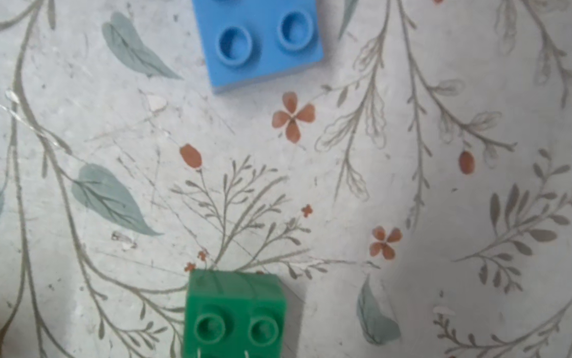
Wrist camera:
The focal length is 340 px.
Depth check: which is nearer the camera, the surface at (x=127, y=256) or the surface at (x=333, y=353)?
the surface at (x=127, y=256)
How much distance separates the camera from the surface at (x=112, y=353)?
about 11.5 cm
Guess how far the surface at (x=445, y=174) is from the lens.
about 13.3 cm
